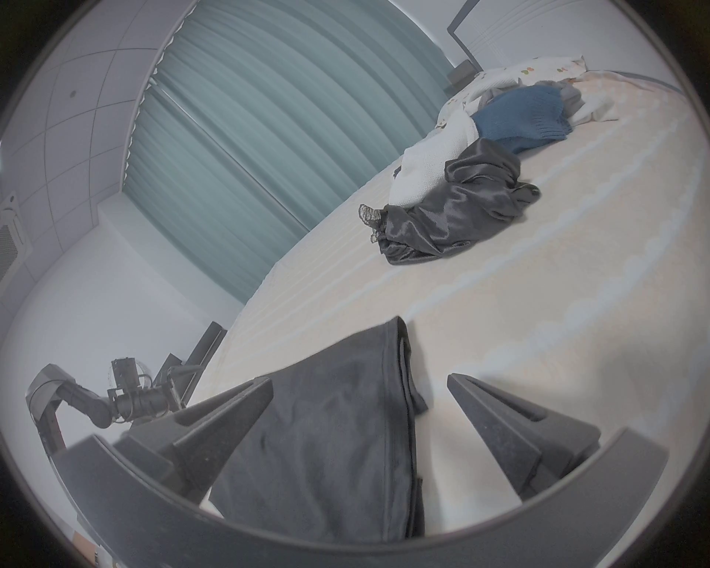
Checking: how far is pixel (351,162) from my camera right now? Roughly is fine. Spell it out. Answer: One hundred twenty-eight centimetres.
Give the depth of pixel (263,222) relative to the camera. Roughly is fine. Spell it out. Answer: One hundred sixty-six centimetres.
Please tell me whether pixel (215,253) or pixel (255,373) is farther from the camera. Answer: Pixel (215,253).
In this image, is pixel (436,325) over 30 centimetres away from the camera? Write 1 for yes and 0 for no. Answer: 0
Of pixel (186,192) and pixel (234,281), which one is farther from the camera? Answer: Pixel (234,281).
